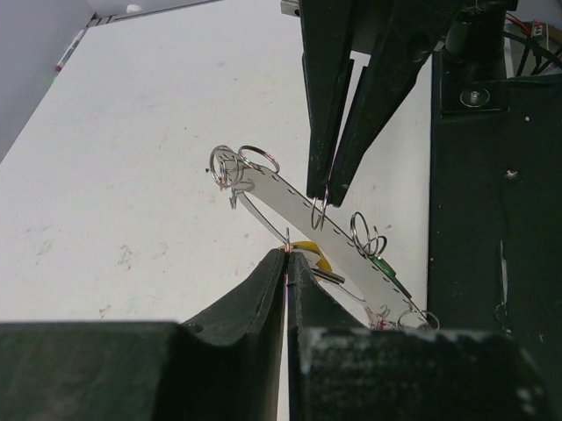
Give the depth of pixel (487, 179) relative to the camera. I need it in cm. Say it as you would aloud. Thirty-six centimetres.
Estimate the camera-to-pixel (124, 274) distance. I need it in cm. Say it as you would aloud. Forty-six centimetres.
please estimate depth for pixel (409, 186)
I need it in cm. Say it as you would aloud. Thirty-nine centimetres.
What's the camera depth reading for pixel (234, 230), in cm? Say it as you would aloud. Forty-four centimetres.
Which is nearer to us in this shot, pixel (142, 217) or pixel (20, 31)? Pixel (142, 217).
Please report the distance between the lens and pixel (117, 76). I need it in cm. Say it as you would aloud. Seventy centimetres.
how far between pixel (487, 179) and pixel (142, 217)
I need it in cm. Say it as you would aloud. Forty-one centimetres.
